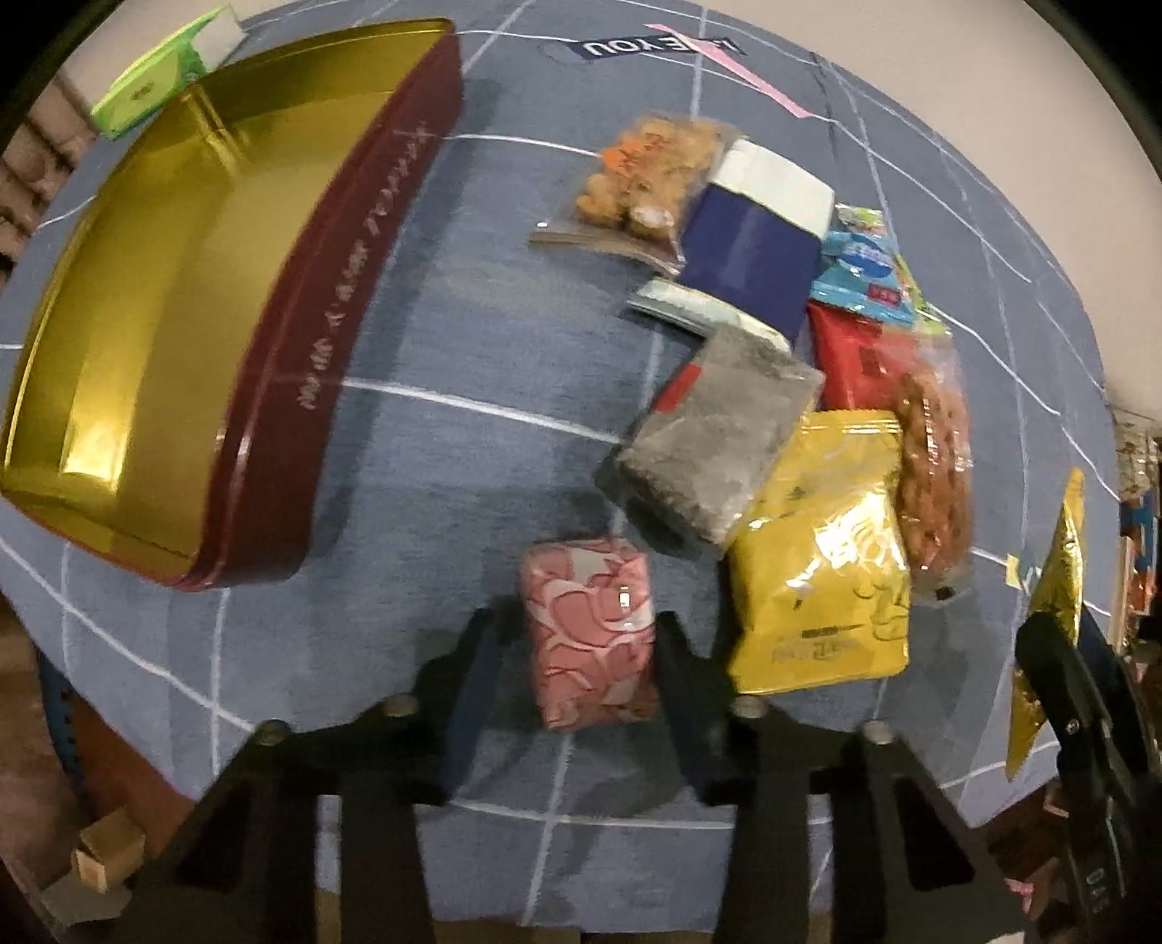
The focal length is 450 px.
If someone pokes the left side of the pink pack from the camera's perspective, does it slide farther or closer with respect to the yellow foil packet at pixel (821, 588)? closer
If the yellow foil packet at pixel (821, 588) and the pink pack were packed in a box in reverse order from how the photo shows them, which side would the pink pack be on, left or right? right
